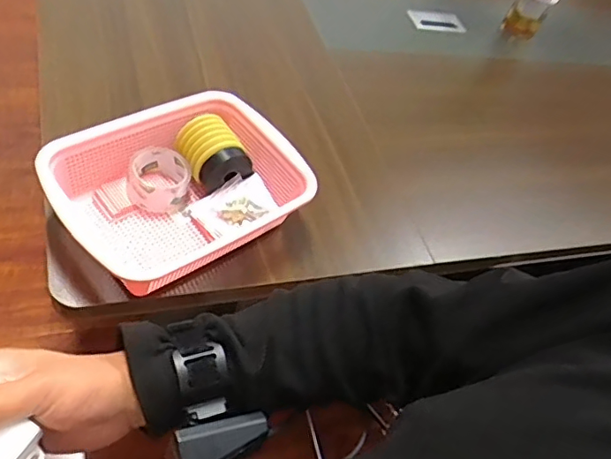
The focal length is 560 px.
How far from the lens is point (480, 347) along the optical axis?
34.0 centimetres

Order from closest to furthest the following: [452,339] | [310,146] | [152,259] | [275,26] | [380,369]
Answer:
[452,339], [380,369], [152,259], [310,146], [275,26]

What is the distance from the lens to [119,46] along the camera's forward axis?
104.6 cm

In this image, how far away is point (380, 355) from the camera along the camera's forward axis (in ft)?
1.332

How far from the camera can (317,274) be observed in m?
0.860

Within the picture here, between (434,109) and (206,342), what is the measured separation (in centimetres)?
86.1

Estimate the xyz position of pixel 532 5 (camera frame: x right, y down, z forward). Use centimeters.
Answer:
(66.9, -65.9, 164.8)

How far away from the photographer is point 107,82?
0.978 meters

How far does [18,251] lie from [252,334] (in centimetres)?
129.7

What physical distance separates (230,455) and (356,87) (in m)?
0.858

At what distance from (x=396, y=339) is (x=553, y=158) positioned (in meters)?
0.971

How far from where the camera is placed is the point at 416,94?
3.604 ft

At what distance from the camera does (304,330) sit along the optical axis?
0.408m

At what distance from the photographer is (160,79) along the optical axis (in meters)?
1.037

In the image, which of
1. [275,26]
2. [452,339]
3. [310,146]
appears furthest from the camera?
[275,26]

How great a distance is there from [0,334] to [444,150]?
3.597 feet

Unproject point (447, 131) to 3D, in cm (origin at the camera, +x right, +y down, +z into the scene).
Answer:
(29.4, -20.3, 116.3)

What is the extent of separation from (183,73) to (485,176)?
0.680m

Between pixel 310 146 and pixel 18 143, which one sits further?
pixel 18 143

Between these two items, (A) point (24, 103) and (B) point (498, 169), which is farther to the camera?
(A) point (24, 103)

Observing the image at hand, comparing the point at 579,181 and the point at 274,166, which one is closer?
the point at 274,166

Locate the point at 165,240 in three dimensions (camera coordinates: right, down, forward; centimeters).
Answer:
(-20.5, 1.6, 82.0)

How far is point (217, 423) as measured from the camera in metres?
0.390
